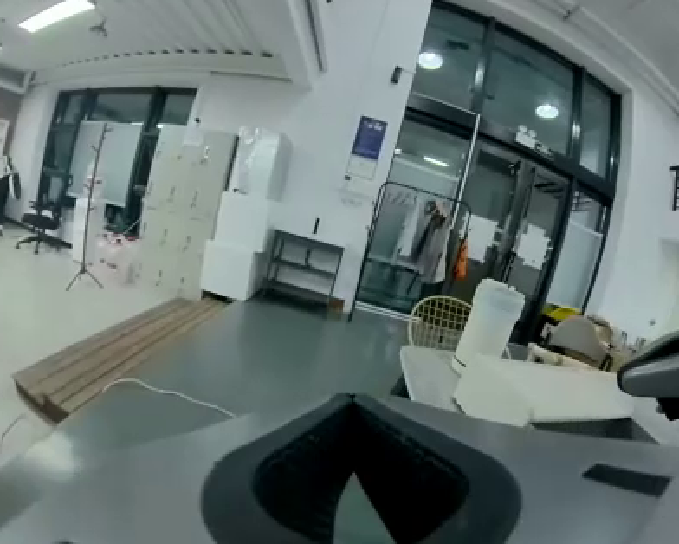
Input: Which is nearer to us in this shot, the spot at pixel (x=234, y=200) or the spot at pixel (x=220, y=395)?
Output: spot at pixel (x=220, y=395)
Input: What's the distance from my viewpoint to the spot at pixel (x=297, y=68) in metres?
Output: 2.13
Input: camera to the spot at pixel (x=395, y=28) distance pls
Give it in metres.
Output: 2.34
Input: Estimate the distance between the camera and the spot at pixel (x=269, y=61). Give it in metres.
Output: 2.34
Input: Tell me the distance between the camera and the spot at pixel (x=231, y=271). Give it in metres.
Output: 2.36
